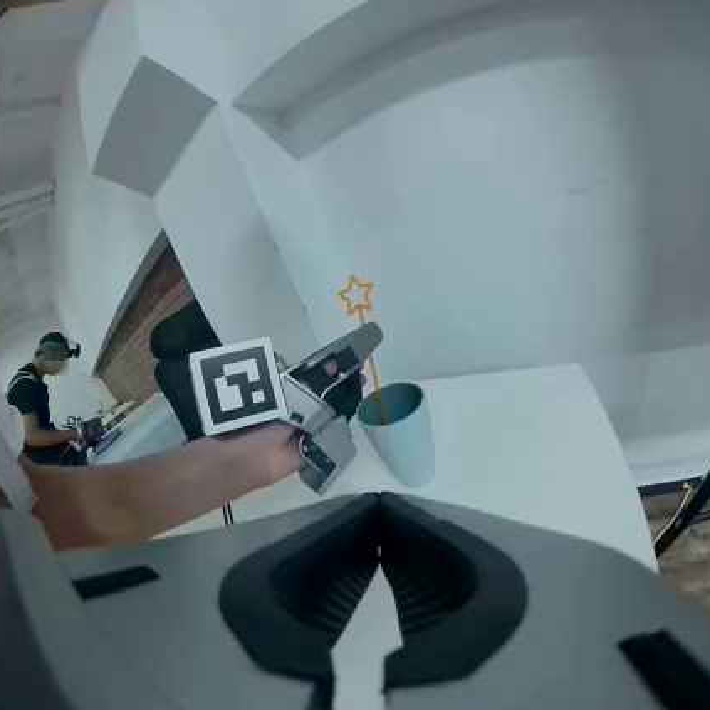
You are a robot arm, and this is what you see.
At full length, the smooth teal cup at <401, 433> measures close to 13.8 centimeters.
The width across the smooth teal cup at <401, 433> works out to 6.6 centimeters.
